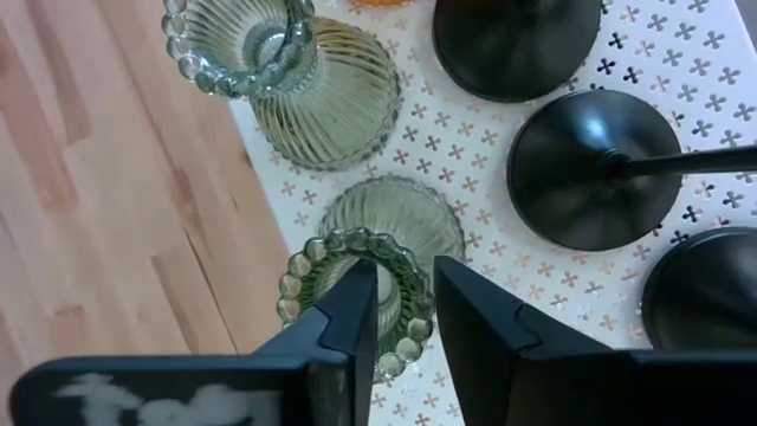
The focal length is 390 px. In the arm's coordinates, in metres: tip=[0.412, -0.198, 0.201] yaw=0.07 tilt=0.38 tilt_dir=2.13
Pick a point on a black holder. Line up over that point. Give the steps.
Black holder: pixel (513, 45)
Where the gripper would land: (414, 276)
Error right in the picture ≈ 0.035 m
Error up in the picture ≈ 0.085 m
Picture right, in the arm's axes = (cos(yaw), sin(yaw)) = (cos(0.07), sin(0.07)) = (0.998, 0.070)
Picture up, in the arm's axes = (-sin(yaw), cos(yaw)) = (-0.070, 0.998)
Move = error right * picture right + error up * picture up = 0.035 * (0.998, 0.070) + 0.085 * (-0.070, 0.998) = (0.029, 0.087) m
Target = tip + move = (0.412, -0.198) + (0.029, 0.087) = (0.441, -0.111) m
Distance to move = sqrt(0.029^2 + 0.087^2) = 0.092 m
Lined up before moving (within 0.02 m)? 0.092 >= 0.02, so no
